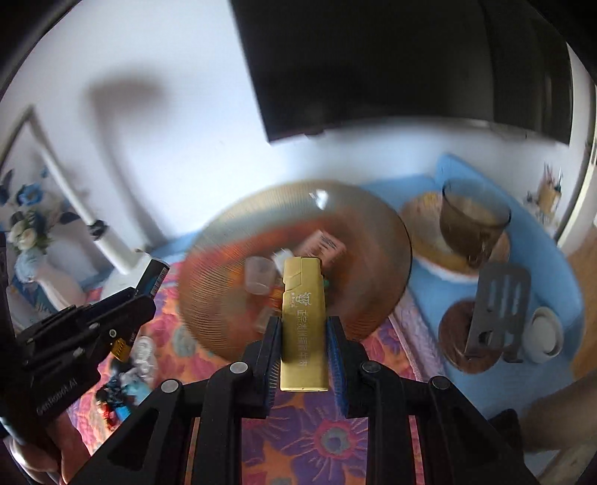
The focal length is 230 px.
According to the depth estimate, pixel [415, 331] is 22.6 centimetres from the camera.
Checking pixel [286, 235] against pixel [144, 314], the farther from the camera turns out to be pixel [286, 235].
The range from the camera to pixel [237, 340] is 22.4 centimetres.
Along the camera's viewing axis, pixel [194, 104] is 27.5 centimetres out.
